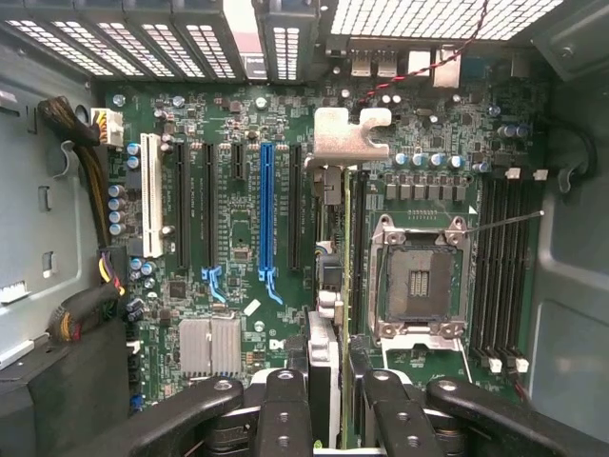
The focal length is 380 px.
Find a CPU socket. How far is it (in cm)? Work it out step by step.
Location: (419, 280)
Endpoints: (416, 343), (420, 227)
Size in pixels = √((420 − 416)² + (343 − 227)²) = 116 px
Real size ≈ 8.6 cm
Distance = focal length × real size ÷ size in pixels = 380 × 8.6 ÷ 116 = 28.2 cm
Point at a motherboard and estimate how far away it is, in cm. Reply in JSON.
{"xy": [239, 239], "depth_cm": 27.7}
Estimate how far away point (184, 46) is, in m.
0.195
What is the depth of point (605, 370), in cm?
22.5
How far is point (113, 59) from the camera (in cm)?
21.8
